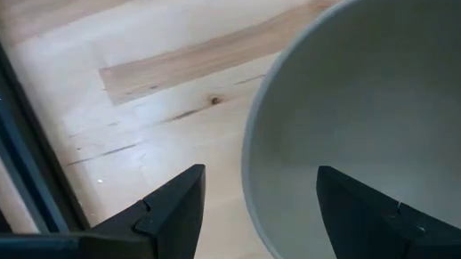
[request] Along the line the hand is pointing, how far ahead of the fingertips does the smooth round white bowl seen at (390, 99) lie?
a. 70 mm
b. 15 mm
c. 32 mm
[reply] a
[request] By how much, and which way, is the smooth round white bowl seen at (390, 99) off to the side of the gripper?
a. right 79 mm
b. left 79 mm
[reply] a
